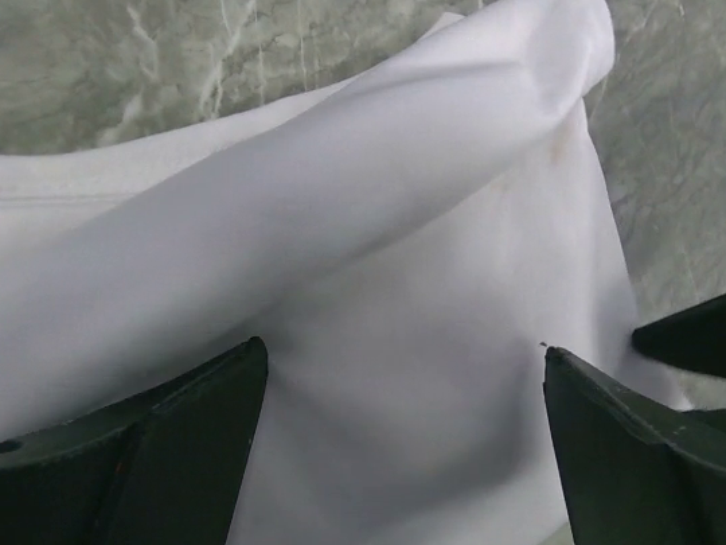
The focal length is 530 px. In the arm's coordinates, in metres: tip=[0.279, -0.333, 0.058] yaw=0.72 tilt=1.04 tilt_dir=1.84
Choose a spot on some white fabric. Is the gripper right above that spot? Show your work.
White fabric: pixel (404, 224)
Spot straight below the gripper: (369, 350)
Gap right in the image ≈ 0.007 m
Gap up in the image ≈ 0.039 m
Image right, in the arm's axes = (cos(yaw), sin(yaw)) = (cos(0.72), sin(0.72)) = (0.752, 0.659)
Image up, in the arm's axes = (-sin(yaw), cos(yaw)) = (-0.659, 0.752)
Move = gap right * image right + gap up * image up = 0.007 * (0.752, 0.659) + 0.039 * (-0.659, 0.752) = (-0.020, 0.034) m
Target = tip + move = (0.279, -0.333) + (-0.020, 0.034) = (0.259, -0.299) m
Distance to move = sqrt((-0.020)^2 + 0.034^2) = 0.039 m
Lined up (within 0.02 m)? 0.039 >= 0.02, so no
